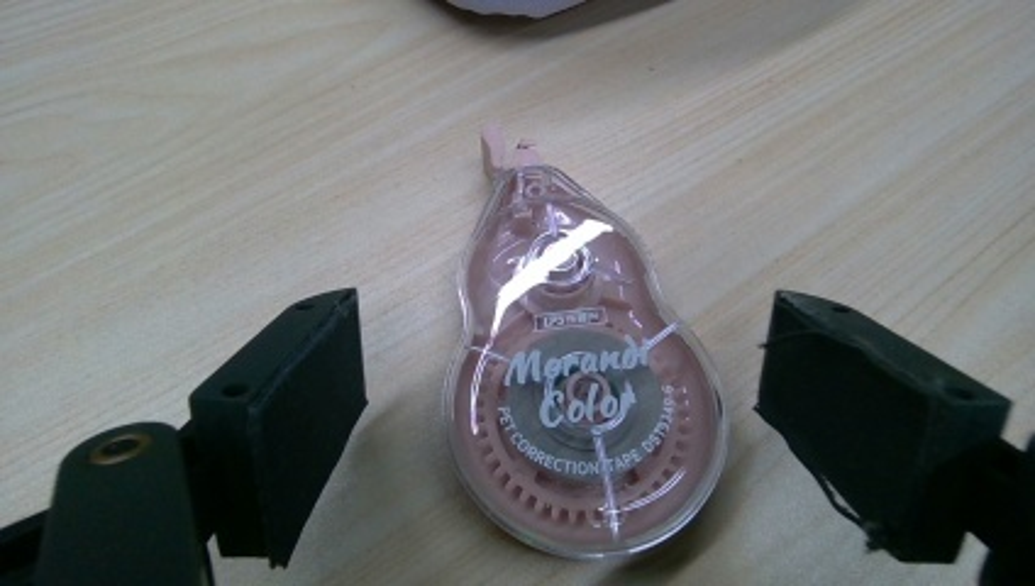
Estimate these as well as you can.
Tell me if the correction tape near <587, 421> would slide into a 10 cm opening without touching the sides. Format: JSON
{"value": true}
